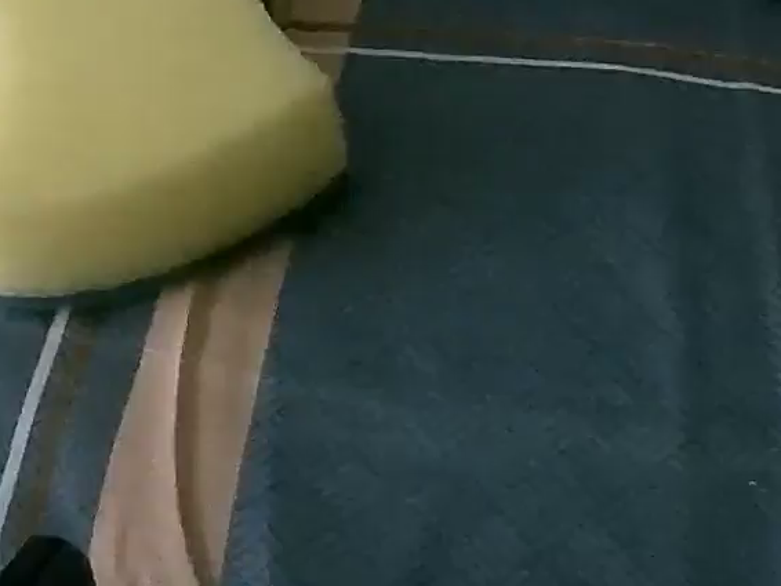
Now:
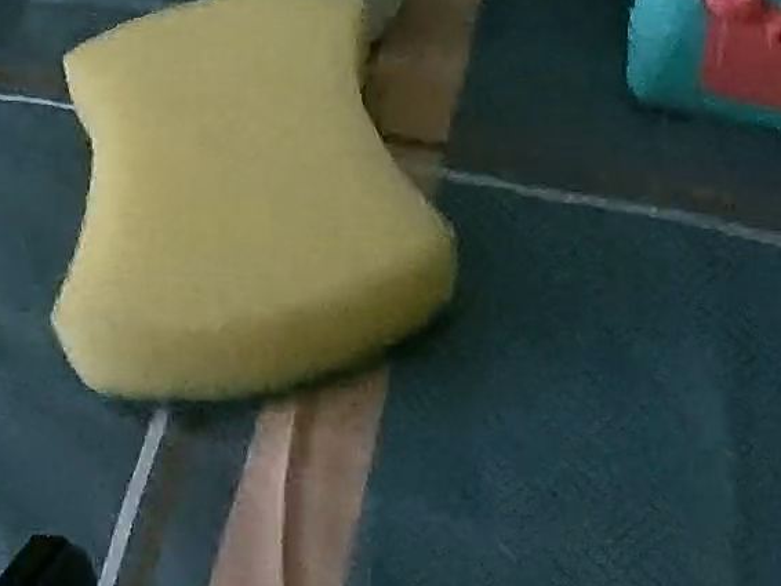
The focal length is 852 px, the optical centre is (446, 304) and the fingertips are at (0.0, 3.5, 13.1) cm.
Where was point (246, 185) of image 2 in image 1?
[131, 71]
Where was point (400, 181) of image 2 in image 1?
[285, 47]
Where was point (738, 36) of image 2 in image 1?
out of view
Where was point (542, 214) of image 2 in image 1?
[455, 77]
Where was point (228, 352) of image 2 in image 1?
[111, 232]
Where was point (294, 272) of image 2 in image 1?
[173, 143]
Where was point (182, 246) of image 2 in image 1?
[65, 134]
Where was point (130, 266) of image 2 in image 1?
[13, 160]
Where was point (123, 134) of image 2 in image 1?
[16, 41]
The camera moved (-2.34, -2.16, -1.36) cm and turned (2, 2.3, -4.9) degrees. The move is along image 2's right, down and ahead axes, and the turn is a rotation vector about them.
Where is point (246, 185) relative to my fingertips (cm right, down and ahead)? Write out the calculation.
Same point in image 1: (131, 71)
Lens distortion: too large to triangulate
Depth by eye ≈ 15.9 cm
Right of the camera = (x - centre x) · depth / focal length = (246 - 446) · 15.9 / 852 = -3.7 cm
Down from the camera = (y - centre y) · depth / focal length = (185 - 304) · 15.9 / 852 = -2.2 cm
From the fingertips = (right, down, depth) - fingertips = (-3.7, -2.2, 15.9) - (0.0, 3.5, 13.1) = (-3.7, -5.7, 2.8) cm
Between the fingers? no
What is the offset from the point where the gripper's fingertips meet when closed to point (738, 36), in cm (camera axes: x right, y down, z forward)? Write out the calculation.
Same point in image 1: out of view, so can't triangulate
Depth by eye ≈ 18.7 cm
Right of the camera ≈ 7.0 cm
Down from the camera ≈ -6.4 cm
From the fingertips = (right, down, depth) - fingertips = (7.0, -6.4, 18.7) - (0.0, 3.5, 13.1) = (7.0, -9.9, 5.6) cm
Between the fingers? no
